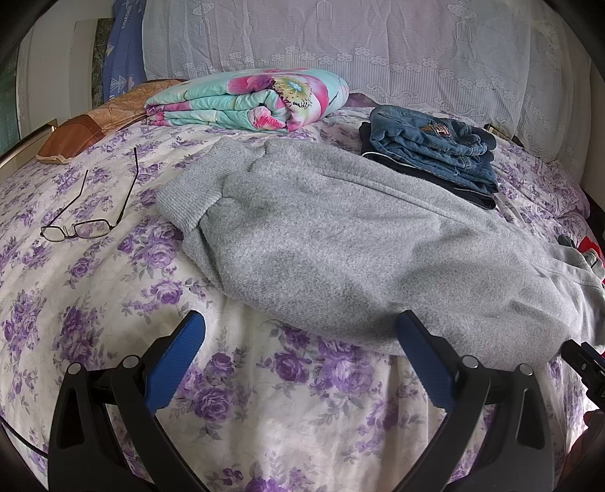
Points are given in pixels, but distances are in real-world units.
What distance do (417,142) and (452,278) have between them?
0.24 meters

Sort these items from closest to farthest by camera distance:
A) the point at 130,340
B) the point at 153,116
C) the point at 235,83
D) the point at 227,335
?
the point at 130,340
the point at 227,335
the point at 235,83
the point at 153,116

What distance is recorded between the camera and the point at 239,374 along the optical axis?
0.366 ft

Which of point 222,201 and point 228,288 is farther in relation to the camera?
point 222,201

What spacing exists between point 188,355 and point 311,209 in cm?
10.4

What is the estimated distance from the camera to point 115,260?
131 millimetres

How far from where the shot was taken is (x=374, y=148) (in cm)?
31.3

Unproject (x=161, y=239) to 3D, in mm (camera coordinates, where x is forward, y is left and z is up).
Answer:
(154, 105, 7)

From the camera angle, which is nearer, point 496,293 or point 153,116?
point 496,293

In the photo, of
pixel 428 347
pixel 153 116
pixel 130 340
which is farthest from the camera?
pixel 153 116

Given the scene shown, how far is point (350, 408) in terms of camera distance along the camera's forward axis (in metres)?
0.10

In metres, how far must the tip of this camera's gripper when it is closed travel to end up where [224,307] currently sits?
0.05

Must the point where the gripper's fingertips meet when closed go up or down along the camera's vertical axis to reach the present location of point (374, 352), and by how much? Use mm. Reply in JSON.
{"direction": "down", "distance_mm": 28}

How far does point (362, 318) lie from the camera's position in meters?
0.11

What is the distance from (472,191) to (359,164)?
0.868 feet

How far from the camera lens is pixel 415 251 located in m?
0.17

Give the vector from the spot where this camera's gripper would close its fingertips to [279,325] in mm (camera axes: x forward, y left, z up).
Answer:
(5, 13, -12)

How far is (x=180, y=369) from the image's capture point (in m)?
0.08

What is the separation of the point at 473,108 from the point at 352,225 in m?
0.73

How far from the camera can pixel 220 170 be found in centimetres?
15.5

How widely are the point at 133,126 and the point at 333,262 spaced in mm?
610

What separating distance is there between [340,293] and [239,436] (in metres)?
0.09

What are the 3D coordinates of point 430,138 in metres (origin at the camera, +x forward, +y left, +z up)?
(0.281, -0.194, 0.164)

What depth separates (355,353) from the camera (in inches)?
4.97

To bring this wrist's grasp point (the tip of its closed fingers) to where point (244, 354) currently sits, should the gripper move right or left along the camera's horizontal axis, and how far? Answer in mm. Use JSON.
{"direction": "left", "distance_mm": 31}

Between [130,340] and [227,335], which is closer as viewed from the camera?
[130,340]

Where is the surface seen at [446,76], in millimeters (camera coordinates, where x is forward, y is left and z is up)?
(456, -449, 527)
